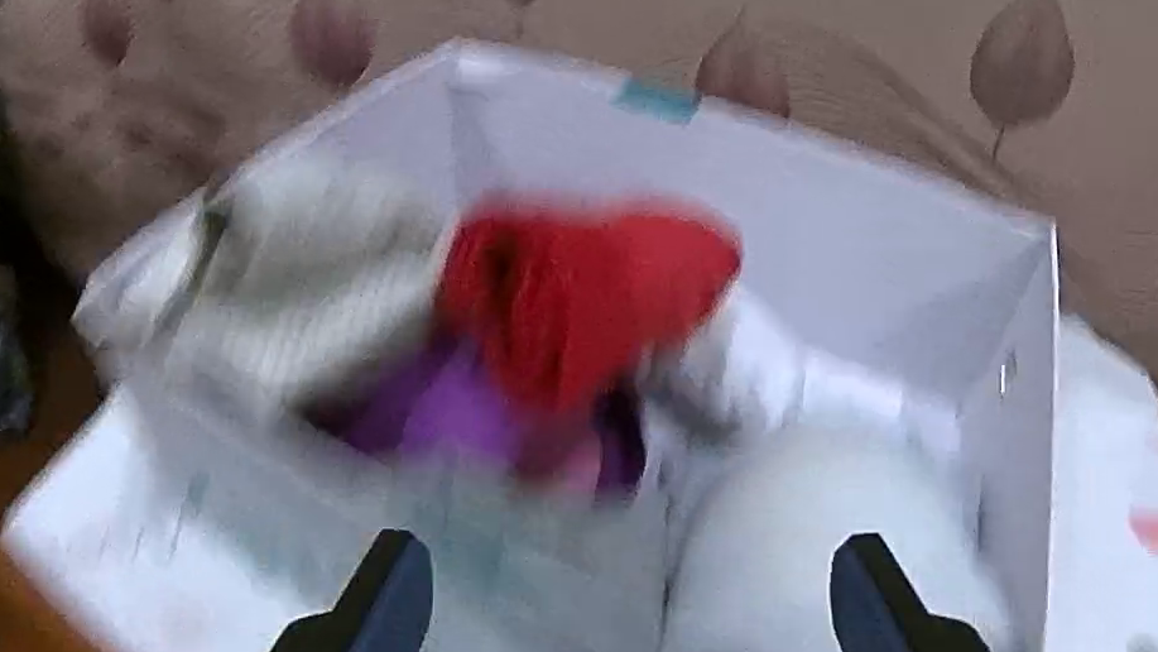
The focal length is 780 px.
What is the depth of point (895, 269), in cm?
32.9
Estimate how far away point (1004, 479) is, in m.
0.243
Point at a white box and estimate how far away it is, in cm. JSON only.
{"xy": [911, 278], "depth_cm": 32.8}
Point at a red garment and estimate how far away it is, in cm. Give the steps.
Position in the image: (561, 301)
Edges: (587, 405), (590, 213)
Size in pixels = √((590 - 587)² + (405 - 213)²) = 192 px
Real size ≈ 5.5 cm
Depth = focal length × real size / size in pixels = 780 × 5.5 / 192 = 22.3 cm
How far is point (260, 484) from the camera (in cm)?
19.5
